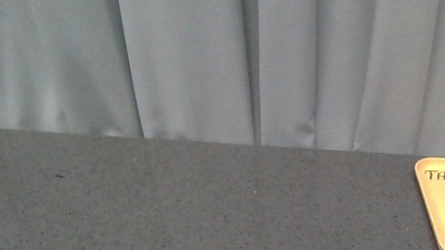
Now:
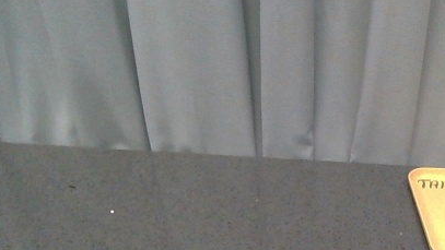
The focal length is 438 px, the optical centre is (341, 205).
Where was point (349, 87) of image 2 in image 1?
[353, 72]
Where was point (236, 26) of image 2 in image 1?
[233, 5]
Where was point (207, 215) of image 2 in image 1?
[202, 208]
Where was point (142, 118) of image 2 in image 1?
[135, 103]
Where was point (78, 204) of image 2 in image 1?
[65, 195]
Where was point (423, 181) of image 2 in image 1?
[430, 172]
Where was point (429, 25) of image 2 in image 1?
[439, 5]
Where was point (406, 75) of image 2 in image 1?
[414, 60]
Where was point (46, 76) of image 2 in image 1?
[31, 58]
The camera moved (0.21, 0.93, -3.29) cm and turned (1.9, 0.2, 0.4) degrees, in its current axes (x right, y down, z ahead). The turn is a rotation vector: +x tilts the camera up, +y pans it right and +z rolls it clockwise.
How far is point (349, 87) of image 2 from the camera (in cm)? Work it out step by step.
Match in image 1: (353, 72)
Lens distortion: small
Without the rotation = (353, 72) rotated by (-1.9, -0.2, -0.4) degrees = (350, 88)
Disparity in x = 350 − 349 = 1 px, too small to triangulate
Depth by eye ≈ 65.9 cm
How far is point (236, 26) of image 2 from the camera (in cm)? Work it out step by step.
Match in image 1: (233, 5)
Lens distortion: small
Without the rotation = (233, 5) rotated by (-1.9, -0.2, -0.4) degrees = (232, 23)
Disparity in x = 232 − 236 = -4 px, too small to triangulate
Depth by eye ≈ 60.6 cm
